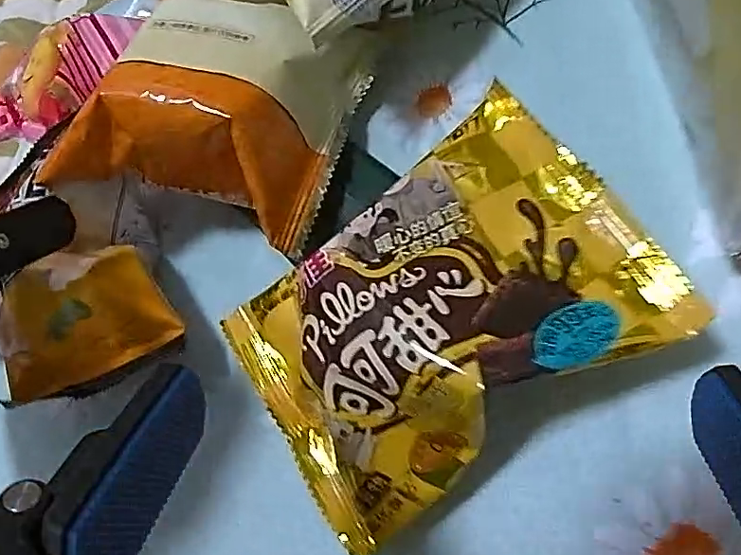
**Question:** How far is the blue label seen at column 582, row 331 from where the picture was taken (millimeters)?
**Answer:** Measured from the camera, the blue label seen at column 582, row 331 is 130 mm away.

**Question:** For my lab report, what is the width of the blue label seen at column 582, row 331 (millimeters)?
**Answer:** The blue label seen at column 582, row 331 measures 15 mm across.

